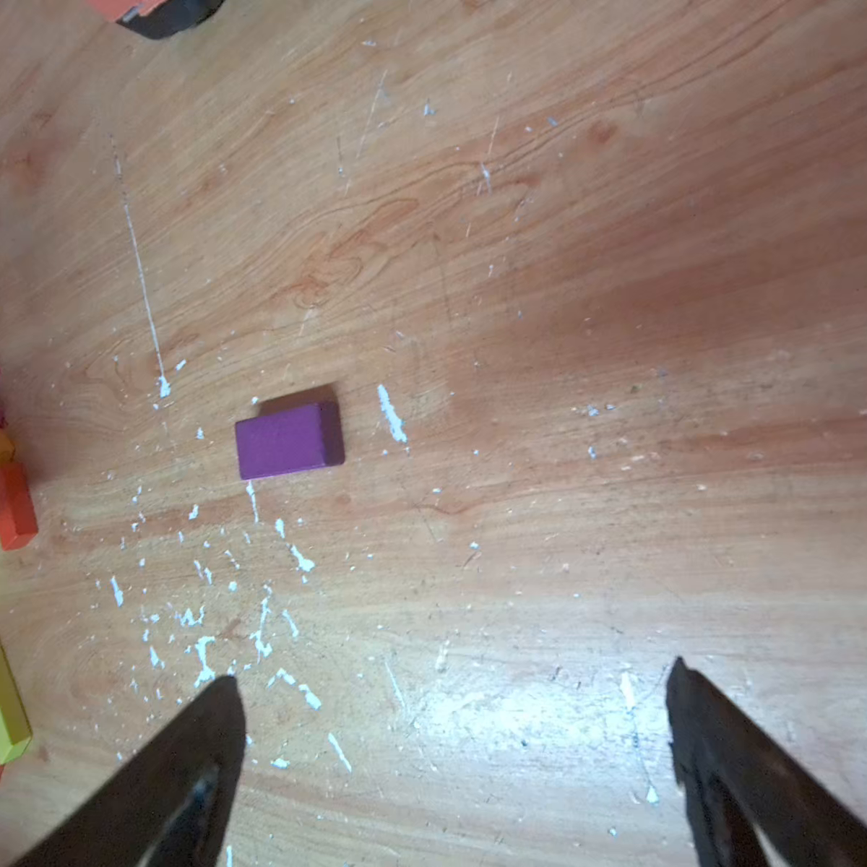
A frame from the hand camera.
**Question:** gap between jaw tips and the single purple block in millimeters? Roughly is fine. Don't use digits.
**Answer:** one hundred sixty-nine millimetres

